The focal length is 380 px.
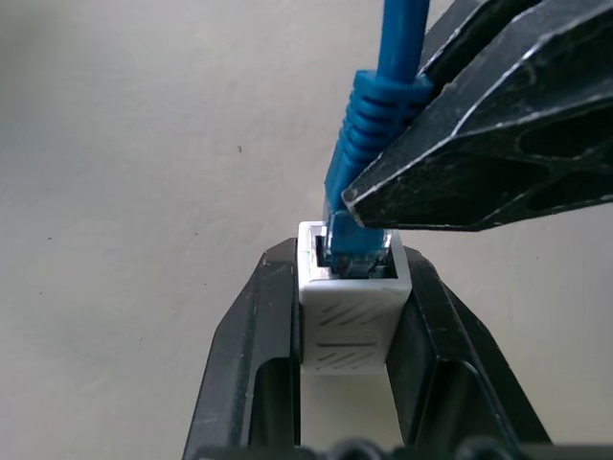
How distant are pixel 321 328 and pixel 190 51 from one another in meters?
0.105

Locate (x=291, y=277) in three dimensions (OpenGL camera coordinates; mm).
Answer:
(-3, -9, -73)

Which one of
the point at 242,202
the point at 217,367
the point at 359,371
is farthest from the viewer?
the point at 242,202

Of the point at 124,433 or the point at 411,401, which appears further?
the point at 124,433

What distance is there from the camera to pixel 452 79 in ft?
0.213

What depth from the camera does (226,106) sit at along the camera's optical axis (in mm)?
123

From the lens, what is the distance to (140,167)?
0.114 metres

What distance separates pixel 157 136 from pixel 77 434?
85mm

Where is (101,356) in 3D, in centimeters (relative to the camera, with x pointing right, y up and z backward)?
(-5.4, -3.3, -9.8)

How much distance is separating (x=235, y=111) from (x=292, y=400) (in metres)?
0.093

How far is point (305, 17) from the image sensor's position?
0.447 ft

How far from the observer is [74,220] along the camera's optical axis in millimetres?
107

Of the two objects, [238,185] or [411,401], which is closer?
[411,401]

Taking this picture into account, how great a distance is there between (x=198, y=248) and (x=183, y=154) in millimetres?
31

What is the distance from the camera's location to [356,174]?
0.063 m

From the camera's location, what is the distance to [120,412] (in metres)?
0.095

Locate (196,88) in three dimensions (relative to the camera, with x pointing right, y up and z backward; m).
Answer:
(-0.036, 0.047, -0.124)

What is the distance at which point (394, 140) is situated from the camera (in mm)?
60

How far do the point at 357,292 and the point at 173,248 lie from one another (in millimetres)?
61

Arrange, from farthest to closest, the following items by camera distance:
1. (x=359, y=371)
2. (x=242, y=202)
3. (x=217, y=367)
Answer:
(x=242, y=202)
(x=359, y=371)
(x=217, y=367)

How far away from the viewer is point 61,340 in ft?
0.324

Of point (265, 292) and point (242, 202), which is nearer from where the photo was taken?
point (265, 292)
